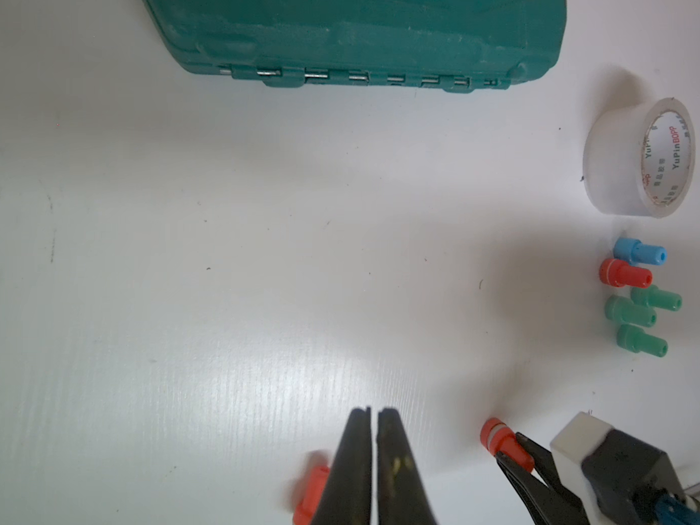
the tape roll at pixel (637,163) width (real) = 10.6 centimetres
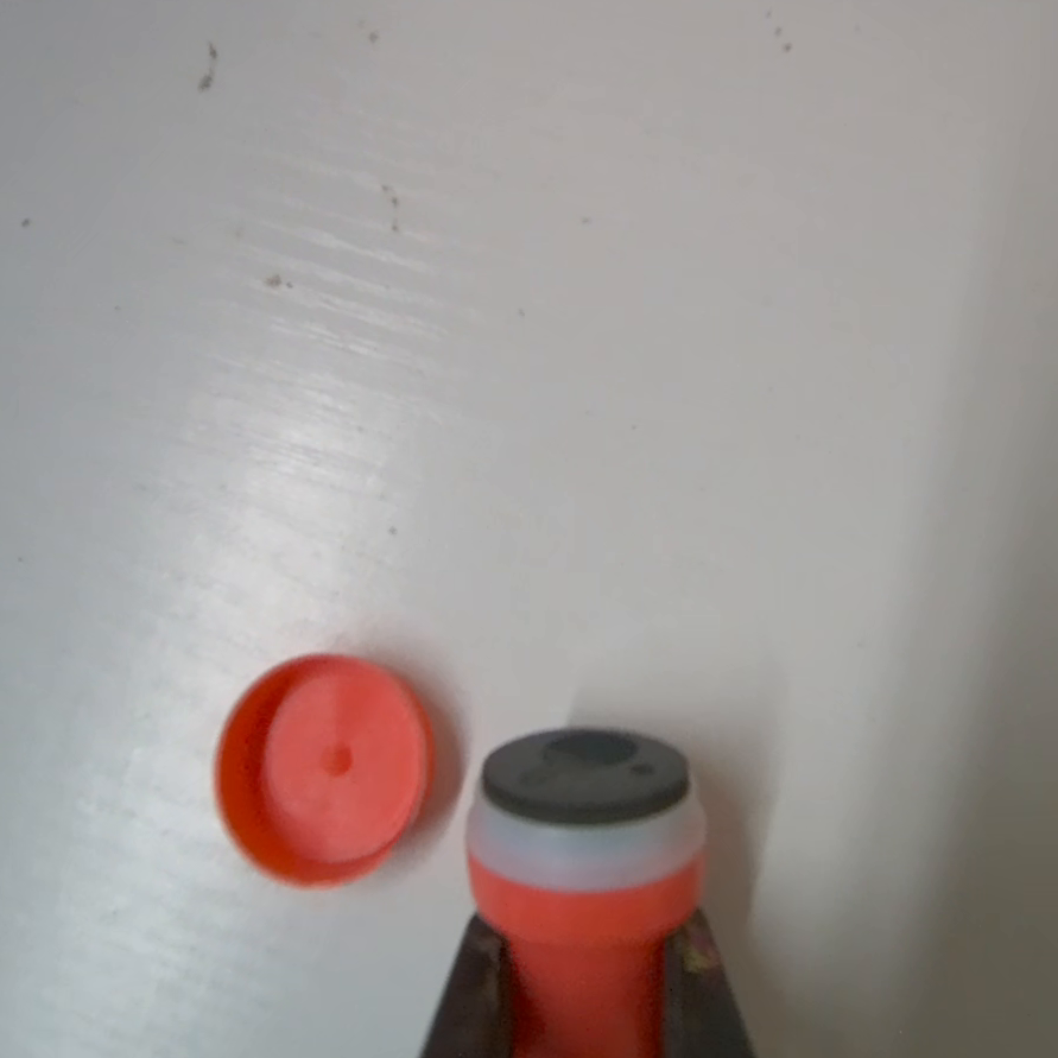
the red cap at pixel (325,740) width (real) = 2.6 centimetres
